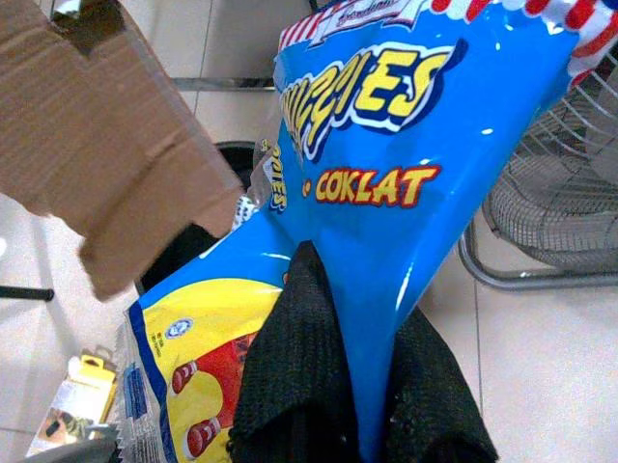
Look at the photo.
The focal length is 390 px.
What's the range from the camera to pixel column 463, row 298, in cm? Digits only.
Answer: 64.1
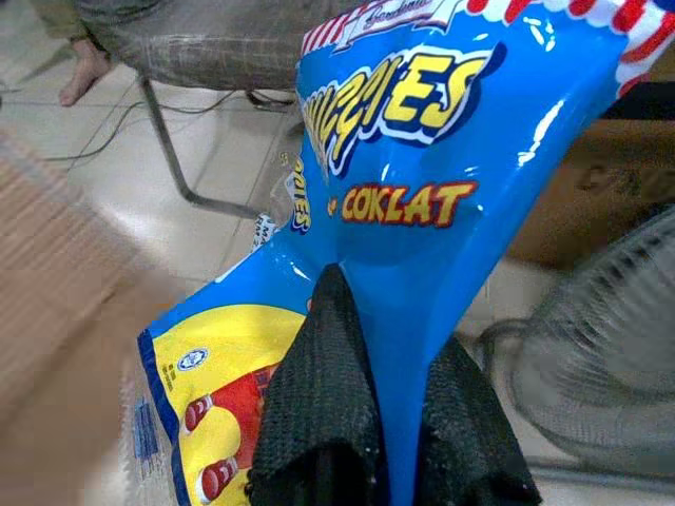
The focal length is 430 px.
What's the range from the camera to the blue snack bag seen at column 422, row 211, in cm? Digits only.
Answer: 6.5
